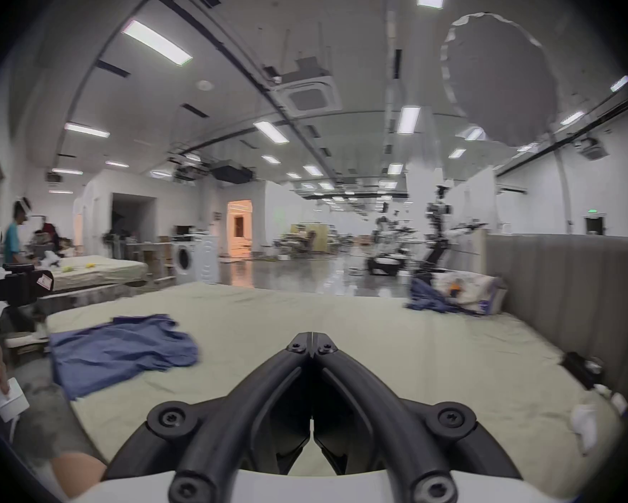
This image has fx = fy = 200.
From where the picture was taken, the spot at 472,291 is about 0.73 m away.
Looking at the spot at 346,279 and the spot at 401,286, the camera sits closer to the spot at 401,286.
The picture puts the spot at 347,223 at a depth of 7.82 m.
From the lens, the spot at 289,285 is about 3.61 m away.
The spot at 405,309 has a depth from the camera of 0.86 m.
The picture puts the spot at 327,118 at a depth of 6.18 m.
The direct distance between the spot at 472,291 and the spot at 347,223 works out to 7.22 m.
